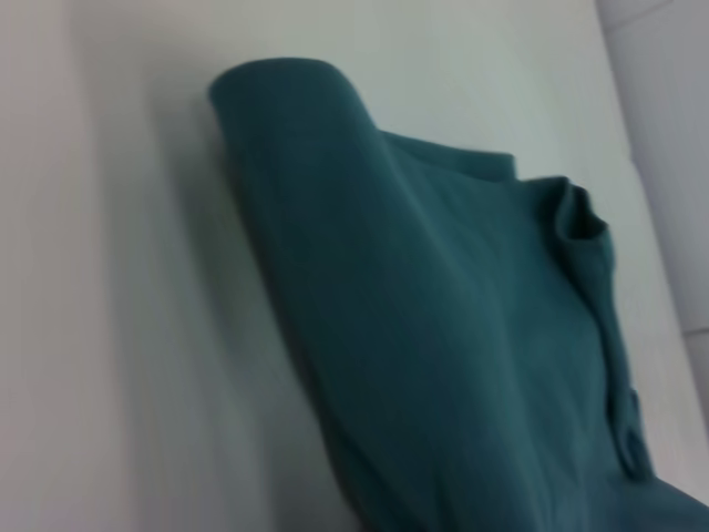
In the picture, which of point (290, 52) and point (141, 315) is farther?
point (290, 52)

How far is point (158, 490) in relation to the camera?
15.6cm

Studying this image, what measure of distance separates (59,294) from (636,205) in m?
0.670

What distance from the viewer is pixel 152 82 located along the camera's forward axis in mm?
192

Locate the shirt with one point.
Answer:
[443,334]

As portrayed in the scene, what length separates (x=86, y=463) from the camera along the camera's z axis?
0.144 metres

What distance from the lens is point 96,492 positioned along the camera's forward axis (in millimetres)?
144

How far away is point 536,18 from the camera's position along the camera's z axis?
577 mm

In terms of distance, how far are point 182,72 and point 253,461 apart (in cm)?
11.6

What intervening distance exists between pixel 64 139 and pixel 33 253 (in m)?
0.032

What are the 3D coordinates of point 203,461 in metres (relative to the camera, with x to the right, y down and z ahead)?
(-0.036, 0.048, 0.169)

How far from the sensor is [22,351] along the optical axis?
0.459ft

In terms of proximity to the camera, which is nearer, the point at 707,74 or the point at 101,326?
the point at 101,326

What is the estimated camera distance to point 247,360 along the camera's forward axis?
19.2cm

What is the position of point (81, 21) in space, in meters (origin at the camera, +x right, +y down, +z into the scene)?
(-0.070, -0.065, 0.178)

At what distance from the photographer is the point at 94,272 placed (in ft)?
0.524

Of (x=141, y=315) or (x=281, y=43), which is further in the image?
(x=281, y=43)

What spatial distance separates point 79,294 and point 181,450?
0.045 meters
